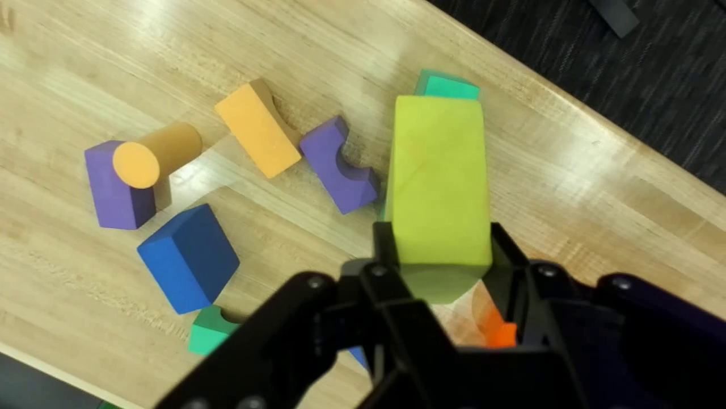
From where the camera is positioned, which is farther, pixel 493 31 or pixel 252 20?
pixel 493 31

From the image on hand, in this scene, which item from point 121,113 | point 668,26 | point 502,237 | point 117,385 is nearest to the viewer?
point 502,237

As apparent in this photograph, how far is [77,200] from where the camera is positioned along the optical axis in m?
0.434

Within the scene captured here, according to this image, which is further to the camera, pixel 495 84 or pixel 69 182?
pixel 69 182

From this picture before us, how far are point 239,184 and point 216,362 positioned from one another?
1.121 ft

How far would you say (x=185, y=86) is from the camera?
0.380 metres

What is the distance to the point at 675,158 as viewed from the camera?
1.376m

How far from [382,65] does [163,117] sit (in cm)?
21.2

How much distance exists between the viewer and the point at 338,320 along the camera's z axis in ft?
0.377

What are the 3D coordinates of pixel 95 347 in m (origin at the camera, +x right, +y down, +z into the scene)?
(-0.330, 0.176, 0.511)

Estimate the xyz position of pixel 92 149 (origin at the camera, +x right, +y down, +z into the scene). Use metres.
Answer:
(-0.243, -0.049, 0.373)

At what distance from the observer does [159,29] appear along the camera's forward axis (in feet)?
1.192

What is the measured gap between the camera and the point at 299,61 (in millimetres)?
363

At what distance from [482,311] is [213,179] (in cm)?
31.1

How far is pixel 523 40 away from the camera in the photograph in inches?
49.58

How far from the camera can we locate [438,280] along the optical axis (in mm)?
170

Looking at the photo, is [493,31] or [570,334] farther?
[493,31]

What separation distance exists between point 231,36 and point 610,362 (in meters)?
0.368

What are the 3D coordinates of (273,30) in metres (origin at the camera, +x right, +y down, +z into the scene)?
(-0.077, -0.149, 0.356)

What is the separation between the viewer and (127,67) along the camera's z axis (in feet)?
1.240

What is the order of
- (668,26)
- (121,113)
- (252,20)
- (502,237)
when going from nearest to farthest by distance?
(502,237) → (252,20) → (121,113) → (668,26)

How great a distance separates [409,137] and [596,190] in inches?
11.54

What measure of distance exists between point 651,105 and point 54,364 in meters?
1.588
